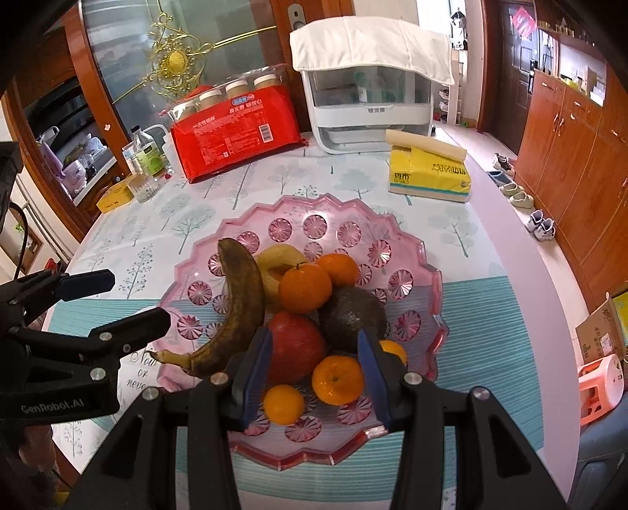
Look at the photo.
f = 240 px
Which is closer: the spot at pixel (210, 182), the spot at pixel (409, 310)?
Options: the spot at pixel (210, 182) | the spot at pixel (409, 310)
the spot at pixel (409, 310)

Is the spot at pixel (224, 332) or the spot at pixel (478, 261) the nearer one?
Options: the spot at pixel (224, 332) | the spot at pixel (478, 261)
the spot at pixel (224, 332)

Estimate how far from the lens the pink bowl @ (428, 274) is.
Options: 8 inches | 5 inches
8 inches

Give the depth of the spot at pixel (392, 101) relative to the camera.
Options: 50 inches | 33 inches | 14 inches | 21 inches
14 inches

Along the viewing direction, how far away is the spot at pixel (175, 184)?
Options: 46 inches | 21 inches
21 inches

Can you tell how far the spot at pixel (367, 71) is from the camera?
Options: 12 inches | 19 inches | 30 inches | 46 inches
12 inches

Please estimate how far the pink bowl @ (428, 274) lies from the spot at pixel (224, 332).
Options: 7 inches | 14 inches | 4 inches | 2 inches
7 inches

